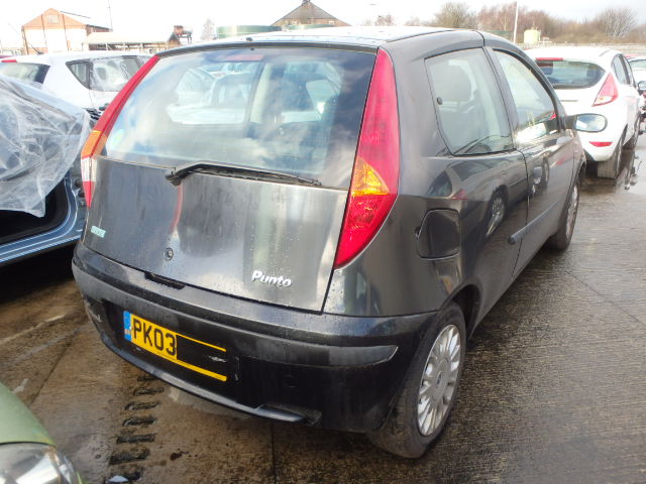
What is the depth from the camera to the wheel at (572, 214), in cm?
378.1
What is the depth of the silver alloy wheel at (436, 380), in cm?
186.7
